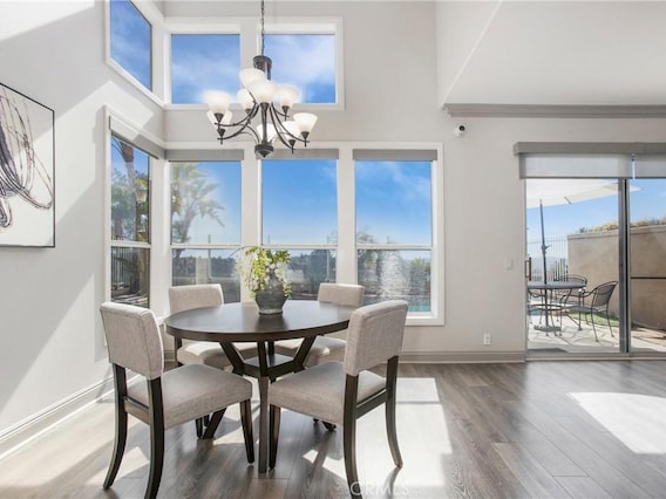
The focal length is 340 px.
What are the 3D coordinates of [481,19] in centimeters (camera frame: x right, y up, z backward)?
(107, 167, -246)

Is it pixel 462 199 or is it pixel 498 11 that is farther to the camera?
pixel 462 199

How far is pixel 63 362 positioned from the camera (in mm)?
2409

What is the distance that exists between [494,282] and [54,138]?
13.2 feet

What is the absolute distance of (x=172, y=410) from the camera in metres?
1.58

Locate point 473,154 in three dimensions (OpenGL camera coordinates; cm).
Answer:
(152, 104, -369)

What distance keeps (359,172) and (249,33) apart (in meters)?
1.95

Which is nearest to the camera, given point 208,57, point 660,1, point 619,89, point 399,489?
point 399,489

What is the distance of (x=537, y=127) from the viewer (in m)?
3.67

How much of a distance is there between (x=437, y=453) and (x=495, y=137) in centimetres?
316

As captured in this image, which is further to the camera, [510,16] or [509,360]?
[509,360]

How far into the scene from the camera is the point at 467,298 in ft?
12.0

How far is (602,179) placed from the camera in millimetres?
3711

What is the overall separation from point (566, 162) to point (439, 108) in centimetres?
149

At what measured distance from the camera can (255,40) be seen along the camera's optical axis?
3.79 meters

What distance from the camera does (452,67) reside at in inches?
126

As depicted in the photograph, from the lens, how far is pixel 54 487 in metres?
1.74

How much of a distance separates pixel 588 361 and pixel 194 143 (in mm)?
4865

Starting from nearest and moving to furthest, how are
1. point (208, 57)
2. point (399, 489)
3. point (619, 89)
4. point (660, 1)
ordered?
1. point (399, 489)
2. point (660, 1)
3. point (619, 89)
4. point (208, 57)

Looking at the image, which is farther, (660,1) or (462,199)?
(462,199)

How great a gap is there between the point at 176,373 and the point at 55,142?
70.8 inches

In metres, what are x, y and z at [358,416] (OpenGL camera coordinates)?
(0.12, -0.81, -1.67)

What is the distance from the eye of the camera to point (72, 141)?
250cm
